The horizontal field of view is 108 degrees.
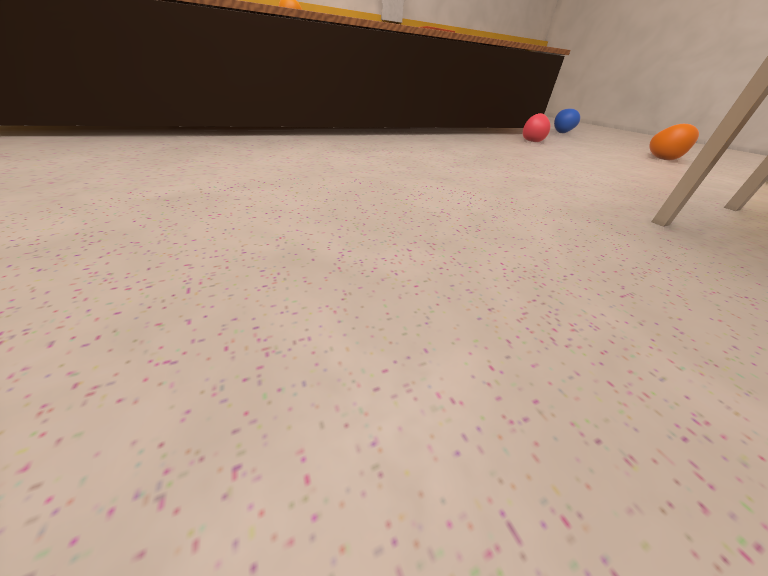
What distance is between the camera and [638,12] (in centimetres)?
369.4

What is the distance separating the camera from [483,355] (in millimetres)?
573

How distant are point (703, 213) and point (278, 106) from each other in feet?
8.77

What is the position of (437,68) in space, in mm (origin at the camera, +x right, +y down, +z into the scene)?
(458, -1877, 2368)

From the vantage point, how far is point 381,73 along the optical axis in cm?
222.7

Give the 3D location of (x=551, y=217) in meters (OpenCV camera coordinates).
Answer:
(0.724, -0.305, 1.197)

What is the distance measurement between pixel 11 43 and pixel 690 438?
3111 mm

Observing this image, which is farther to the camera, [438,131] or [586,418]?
[438,131]

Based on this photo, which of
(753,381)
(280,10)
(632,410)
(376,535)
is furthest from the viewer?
(280,10)

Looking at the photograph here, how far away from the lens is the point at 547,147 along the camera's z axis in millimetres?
2541

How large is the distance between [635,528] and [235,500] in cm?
52.2

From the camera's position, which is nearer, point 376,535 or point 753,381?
point 376,535

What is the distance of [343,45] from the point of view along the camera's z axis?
6.657 ft

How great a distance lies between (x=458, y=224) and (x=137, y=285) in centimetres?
100.8

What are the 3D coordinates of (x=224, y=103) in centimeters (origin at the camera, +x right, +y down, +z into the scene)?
(-112.7, -130.3, 195.6)

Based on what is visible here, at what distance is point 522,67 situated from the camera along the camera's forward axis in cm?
265.8

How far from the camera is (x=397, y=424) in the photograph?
44.9 centimetres

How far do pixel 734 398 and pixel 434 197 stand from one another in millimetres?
1090

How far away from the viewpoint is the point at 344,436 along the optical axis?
429 mm

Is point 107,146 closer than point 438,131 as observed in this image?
Yes

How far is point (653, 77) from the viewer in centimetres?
368.6

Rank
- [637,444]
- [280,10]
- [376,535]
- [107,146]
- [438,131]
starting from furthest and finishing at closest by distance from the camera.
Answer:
1. [438,131]
2. [280,10]
3. [107,146]
4. [637,444]
5. [376,535]

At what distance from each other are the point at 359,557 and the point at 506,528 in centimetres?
18.8
